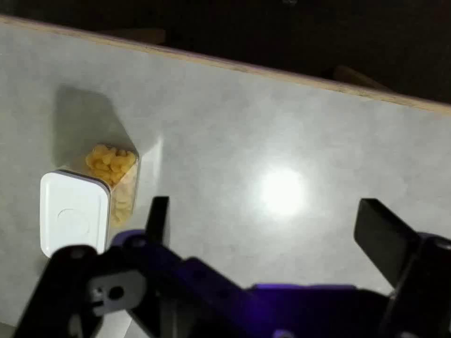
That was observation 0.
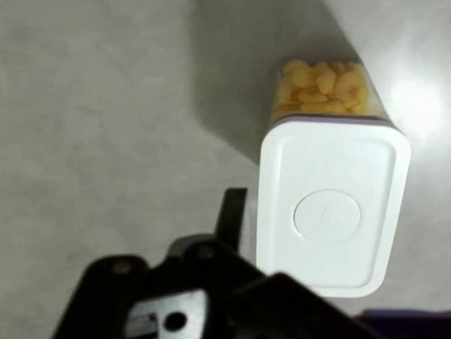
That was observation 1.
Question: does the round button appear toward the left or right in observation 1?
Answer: Right

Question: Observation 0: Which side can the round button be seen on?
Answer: Left

